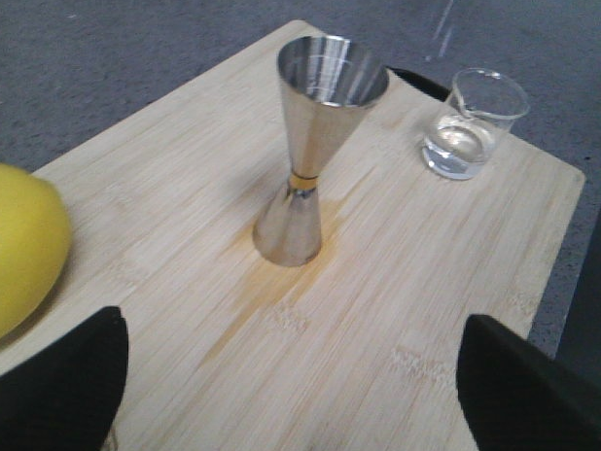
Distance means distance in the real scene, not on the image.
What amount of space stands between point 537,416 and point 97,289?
20.6 cm

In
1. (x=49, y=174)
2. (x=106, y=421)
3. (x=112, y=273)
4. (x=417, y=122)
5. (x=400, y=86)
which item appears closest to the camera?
(x=106, y=421)

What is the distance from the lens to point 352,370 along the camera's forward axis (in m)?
0.235

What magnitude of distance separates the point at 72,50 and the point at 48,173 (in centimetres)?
15.0

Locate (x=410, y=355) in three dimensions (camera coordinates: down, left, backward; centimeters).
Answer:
(6.5, -5.6, -24.6)

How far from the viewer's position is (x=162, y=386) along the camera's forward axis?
8.45 inches

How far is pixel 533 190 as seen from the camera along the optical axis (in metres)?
0.343

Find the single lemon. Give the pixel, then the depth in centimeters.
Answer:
(20, 247), 18.8 centimeters

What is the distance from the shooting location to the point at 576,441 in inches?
2.93

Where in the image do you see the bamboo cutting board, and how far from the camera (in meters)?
(395,316), 0.259 meters

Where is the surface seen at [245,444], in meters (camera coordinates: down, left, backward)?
(0.092, 0.023, -0.206)

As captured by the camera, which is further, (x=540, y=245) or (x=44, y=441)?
(x=540, y=245)

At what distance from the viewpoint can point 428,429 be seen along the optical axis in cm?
22.5

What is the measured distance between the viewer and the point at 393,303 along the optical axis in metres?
0.264

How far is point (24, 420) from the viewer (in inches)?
2.85

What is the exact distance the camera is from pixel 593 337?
28.8cm

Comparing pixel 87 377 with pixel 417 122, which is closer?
pixel 87 377

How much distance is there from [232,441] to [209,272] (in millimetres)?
84

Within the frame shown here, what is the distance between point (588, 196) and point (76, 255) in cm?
36.4
